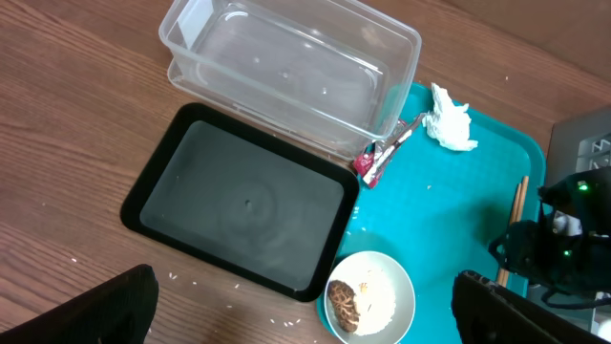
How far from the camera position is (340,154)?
47.0 centimetres

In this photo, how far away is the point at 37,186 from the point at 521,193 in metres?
0.717

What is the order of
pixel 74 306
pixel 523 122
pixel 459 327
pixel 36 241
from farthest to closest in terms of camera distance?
pixel 523 122 > pixel 36 241 > pixel 459 327 > pixel 74 306

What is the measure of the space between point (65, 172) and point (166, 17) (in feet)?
0.781

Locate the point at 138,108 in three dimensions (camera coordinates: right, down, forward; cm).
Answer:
(-23.6, -9.2, 43.6)

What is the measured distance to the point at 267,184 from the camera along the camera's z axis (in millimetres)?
443

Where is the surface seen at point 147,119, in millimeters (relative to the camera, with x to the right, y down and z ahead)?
(-223, -75, 434)

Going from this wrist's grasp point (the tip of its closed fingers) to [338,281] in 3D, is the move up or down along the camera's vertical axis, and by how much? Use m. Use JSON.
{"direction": "down", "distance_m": 0.112}

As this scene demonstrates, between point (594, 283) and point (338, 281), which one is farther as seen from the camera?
point (338, 281)

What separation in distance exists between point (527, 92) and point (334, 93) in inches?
15.11

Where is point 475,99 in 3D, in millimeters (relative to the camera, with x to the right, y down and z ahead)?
(305, -132, 554)

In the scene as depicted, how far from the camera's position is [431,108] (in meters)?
0.524

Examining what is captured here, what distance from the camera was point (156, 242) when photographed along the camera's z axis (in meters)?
0.399

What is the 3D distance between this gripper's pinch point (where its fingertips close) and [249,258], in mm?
339

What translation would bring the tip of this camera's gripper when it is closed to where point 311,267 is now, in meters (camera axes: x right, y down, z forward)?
(0.009, 0.095, 0.333)

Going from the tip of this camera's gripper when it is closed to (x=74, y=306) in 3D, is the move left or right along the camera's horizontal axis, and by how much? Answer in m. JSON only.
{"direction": "left", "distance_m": 0.049}

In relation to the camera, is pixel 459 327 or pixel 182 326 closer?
pixel 459 327

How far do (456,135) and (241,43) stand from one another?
1.217ft

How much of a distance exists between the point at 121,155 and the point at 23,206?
0.127 metres

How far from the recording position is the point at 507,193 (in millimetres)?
517

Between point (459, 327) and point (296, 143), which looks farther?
point (296, 143)

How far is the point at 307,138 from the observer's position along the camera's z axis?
1.521 ft

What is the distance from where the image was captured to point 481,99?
1.826 feet

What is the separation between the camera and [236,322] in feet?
1.295

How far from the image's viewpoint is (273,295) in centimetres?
41.1

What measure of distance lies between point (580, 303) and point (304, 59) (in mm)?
505

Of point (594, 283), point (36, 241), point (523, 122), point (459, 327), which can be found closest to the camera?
point (459, 327)
